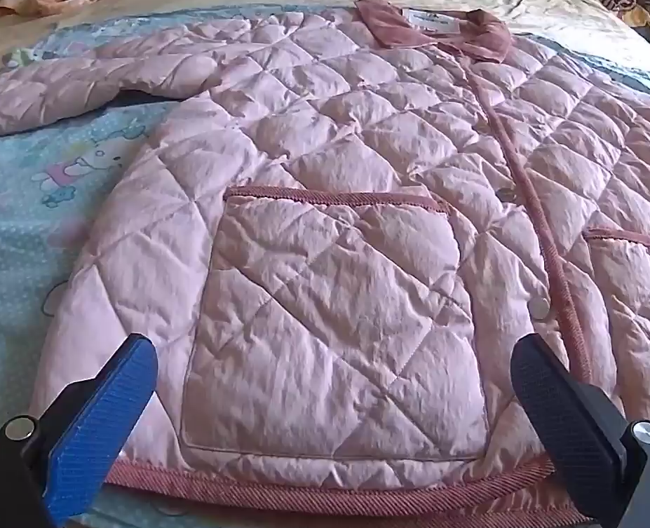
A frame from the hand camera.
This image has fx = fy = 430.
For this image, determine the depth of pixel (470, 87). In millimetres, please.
The camera is 430 mm from pixel (470, 87).
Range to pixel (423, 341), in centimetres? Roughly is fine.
I'd say 21 cm.
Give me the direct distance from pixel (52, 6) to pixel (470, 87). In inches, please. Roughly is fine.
roughly 35 in
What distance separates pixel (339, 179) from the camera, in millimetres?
Estimated at 289 mm.
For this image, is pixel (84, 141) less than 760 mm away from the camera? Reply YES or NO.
YES
